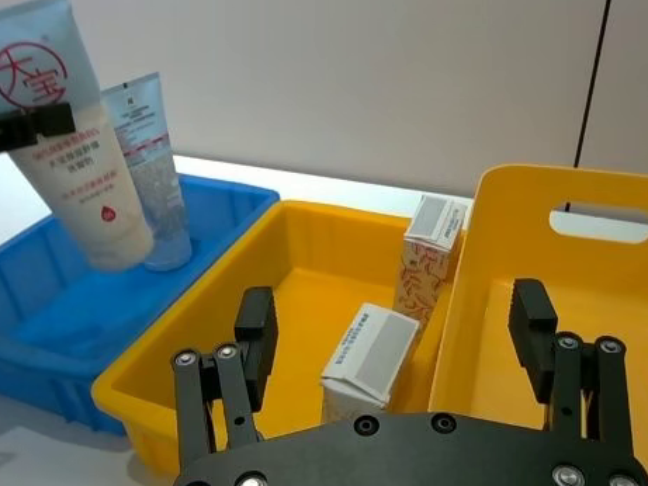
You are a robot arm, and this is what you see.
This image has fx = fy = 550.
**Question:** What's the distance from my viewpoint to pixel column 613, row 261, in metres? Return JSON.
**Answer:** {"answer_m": 0.427}

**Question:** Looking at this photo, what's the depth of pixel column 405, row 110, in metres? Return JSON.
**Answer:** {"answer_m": 0.584}

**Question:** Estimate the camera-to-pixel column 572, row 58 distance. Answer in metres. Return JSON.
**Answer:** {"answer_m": 0.484}

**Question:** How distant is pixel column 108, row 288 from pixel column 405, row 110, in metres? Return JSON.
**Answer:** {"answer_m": 0.342}

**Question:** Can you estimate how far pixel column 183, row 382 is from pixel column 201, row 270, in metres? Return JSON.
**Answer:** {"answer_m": 0.266}

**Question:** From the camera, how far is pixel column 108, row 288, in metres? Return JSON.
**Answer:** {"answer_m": 0.516}

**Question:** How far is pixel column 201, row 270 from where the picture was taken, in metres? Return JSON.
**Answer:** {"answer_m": 0.413}

